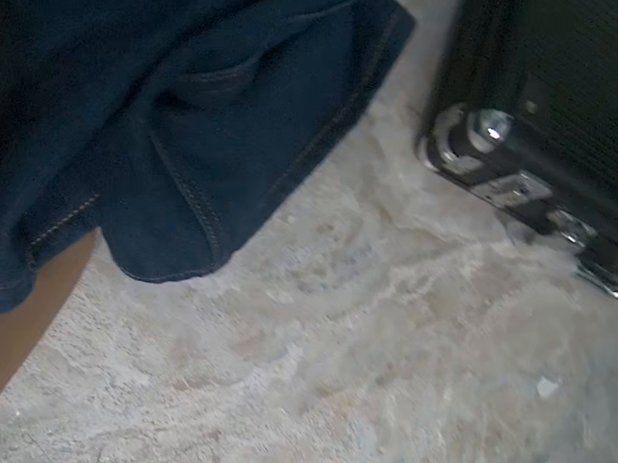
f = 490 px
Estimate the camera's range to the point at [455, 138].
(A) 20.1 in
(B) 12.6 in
(B) 12.6 in
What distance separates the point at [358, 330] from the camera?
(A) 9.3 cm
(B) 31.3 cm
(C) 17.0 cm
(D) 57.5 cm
(B) 31.3 cm
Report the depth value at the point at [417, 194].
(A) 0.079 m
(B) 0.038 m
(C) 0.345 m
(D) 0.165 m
(C) 0.345 m
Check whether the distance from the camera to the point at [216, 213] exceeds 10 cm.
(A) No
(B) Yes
(B) Yes
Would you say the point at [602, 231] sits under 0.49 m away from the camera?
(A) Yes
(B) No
(A) Yes
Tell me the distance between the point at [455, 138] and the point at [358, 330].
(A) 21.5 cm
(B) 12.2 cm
(B) 12.2 cm
